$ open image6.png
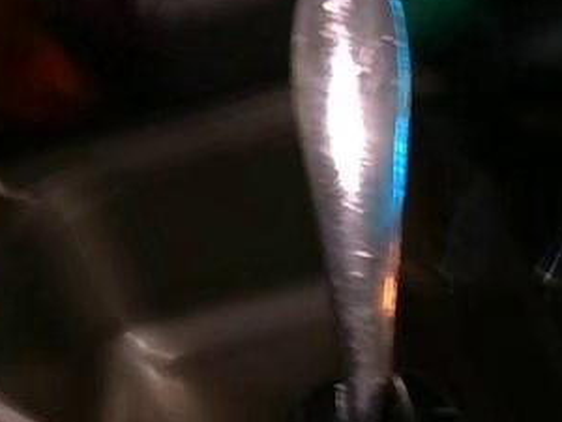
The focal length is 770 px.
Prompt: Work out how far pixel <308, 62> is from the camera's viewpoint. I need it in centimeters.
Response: about 11.7 cm

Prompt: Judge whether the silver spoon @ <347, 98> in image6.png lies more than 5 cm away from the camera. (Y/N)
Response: Y

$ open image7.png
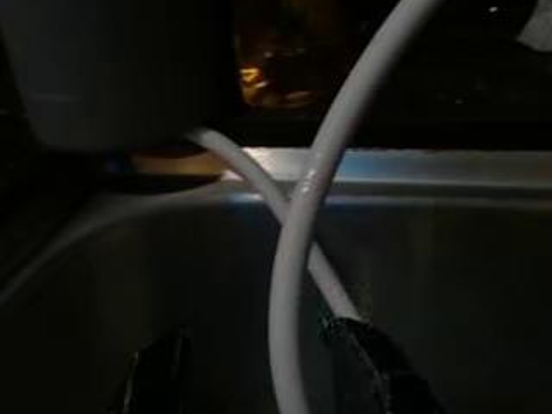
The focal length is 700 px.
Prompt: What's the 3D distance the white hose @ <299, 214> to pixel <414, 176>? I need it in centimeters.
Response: about 10.4 cm

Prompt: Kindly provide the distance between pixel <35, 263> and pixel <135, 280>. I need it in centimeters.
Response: about 6.3 cm

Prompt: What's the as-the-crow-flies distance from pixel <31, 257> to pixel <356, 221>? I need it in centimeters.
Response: about 16.4 cm

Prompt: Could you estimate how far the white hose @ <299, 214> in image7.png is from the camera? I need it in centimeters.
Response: about 26.6 cm

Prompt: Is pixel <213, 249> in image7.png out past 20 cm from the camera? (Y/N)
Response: Y

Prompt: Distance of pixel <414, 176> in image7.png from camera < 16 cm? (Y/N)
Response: N

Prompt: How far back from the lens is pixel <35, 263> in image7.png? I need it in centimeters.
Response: about 33.9 cm

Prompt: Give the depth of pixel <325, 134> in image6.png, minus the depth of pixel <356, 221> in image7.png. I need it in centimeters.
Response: -24.6 cm

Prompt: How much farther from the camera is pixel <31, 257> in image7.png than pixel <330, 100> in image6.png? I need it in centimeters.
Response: 22.8 cm

